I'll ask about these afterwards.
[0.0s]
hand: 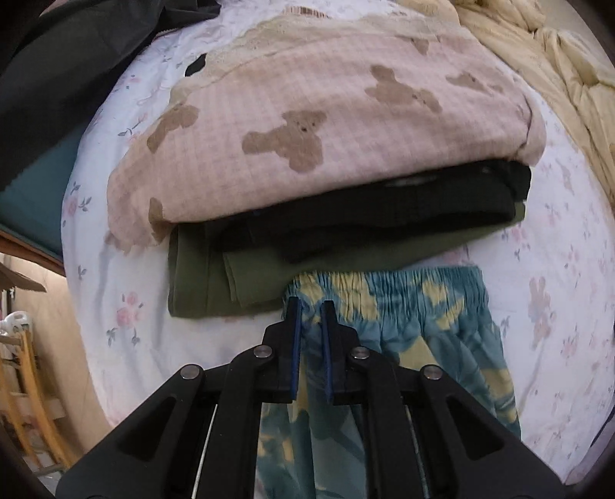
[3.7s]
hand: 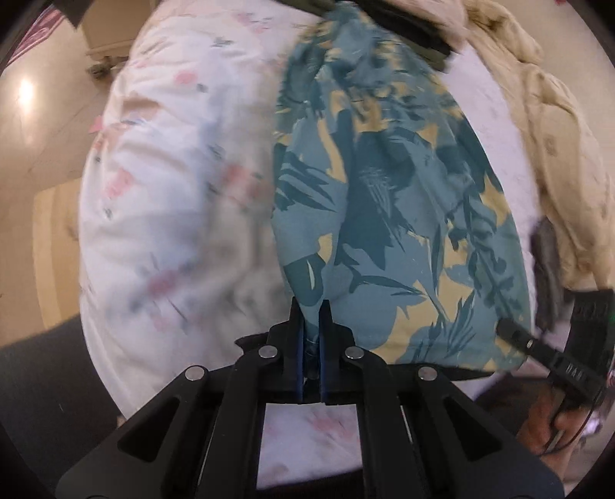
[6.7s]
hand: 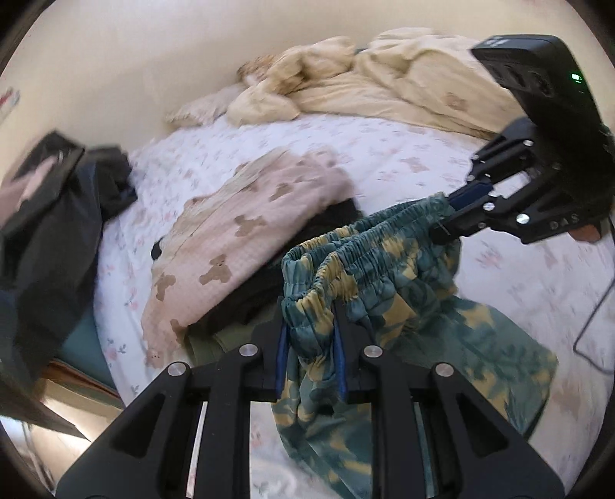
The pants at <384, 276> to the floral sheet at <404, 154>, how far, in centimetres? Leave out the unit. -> 47.3
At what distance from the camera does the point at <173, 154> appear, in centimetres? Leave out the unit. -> 77.8
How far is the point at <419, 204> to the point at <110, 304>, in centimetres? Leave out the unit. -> 46.7
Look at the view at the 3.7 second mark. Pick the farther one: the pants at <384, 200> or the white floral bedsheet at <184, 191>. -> pants
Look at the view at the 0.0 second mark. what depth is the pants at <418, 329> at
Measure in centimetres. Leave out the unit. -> 11.1
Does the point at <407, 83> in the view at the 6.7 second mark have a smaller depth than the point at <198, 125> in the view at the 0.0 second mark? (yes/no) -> no
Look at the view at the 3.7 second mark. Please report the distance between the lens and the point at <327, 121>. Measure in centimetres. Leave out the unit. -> 13.9
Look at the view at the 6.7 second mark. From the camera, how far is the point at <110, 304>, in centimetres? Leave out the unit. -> 29.9
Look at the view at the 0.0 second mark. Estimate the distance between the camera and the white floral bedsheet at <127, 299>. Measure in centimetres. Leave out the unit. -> 12.5
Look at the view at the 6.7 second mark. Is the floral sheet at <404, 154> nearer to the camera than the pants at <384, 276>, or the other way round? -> pants
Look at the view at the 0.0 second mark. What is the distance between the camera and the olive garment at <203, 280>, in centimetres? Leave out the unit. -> 11.4
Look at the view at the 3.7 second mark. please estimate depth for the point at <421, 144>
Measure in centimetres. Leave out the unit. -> 18.6
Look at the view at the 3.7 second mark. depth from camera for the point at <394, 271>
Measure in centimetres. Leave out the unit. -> 15.6
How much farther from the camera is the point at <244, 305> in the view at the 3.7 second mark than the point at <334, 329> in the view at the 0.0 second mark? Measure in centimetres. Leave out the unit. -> 5.2
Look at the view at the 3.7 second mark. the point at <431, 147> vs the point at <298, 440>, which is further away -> point at <431, 147>
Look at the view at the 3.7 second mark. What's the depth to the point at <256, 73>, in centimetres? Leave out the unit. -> 15.4
